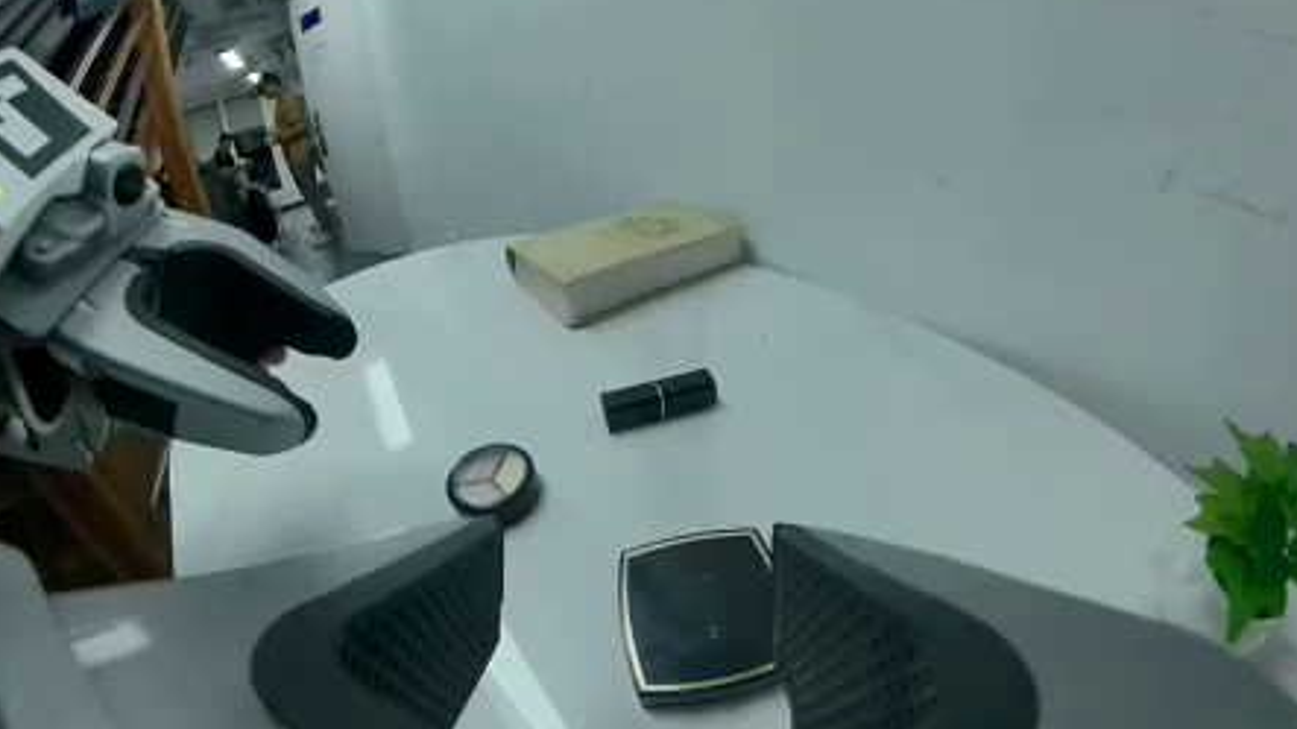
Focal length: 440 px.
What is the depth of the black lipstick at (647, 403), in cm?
28.2
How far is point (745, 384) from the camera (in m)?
0.305
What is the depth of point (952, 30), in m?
0.243
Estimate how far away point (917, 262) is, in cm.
33.3
